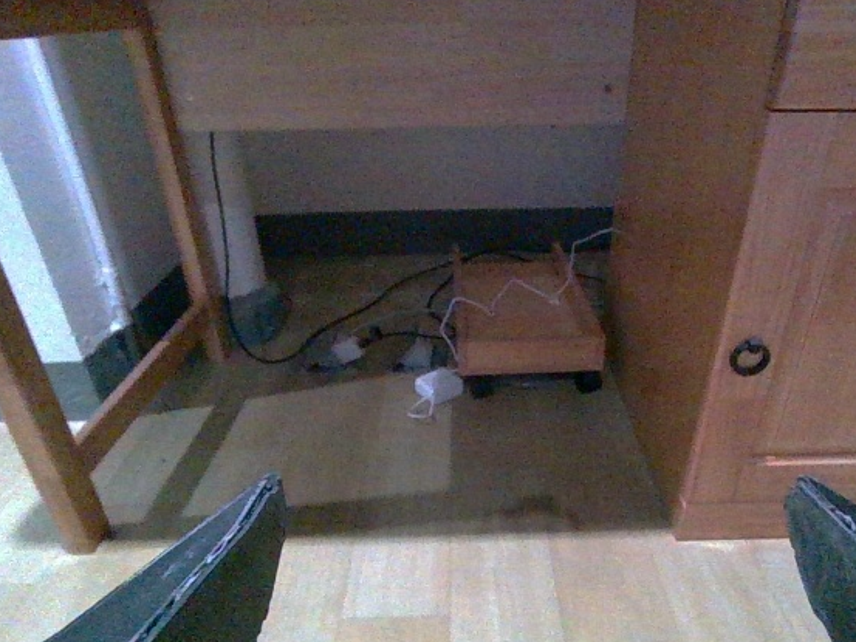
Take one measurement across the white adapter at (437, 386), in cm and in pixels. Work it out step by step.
True span ≈ 7.9 cm
Endpoints: (419, 394), (461, 377)
Apparent span = √((461 − 419)² + (394 − 377)²) = 45 px
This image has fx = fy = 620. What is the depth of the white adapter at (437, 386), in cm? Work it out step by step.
Distance from the camera = focal length × true span ÷ apparent span = 620 × 7.9 ÷ 45 = 108.8 cm
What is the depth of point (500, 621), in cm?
71.1
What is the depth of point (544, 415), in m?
1.032
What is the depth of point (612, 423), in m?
1.014
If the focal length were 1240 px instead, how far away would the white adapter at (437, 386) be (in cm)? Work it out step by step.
Distance from the camera = focal length × true span ÷ apparent span = 1240 × 7.9 ÷ 45 = 217.7 cm
